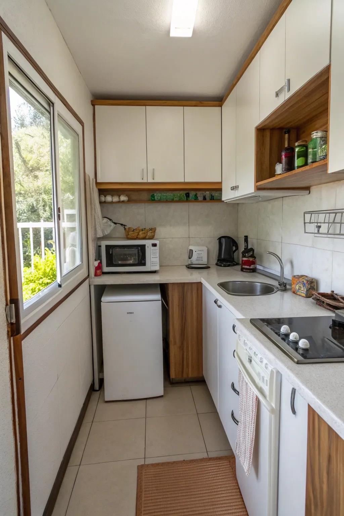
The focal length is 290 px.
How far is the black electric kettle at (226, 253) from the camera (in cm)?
283.0
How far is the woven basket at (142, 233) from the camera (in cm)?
260.7
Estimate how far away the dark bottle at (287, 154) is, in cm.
152.5
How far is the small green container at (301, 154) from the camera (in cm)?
138.4
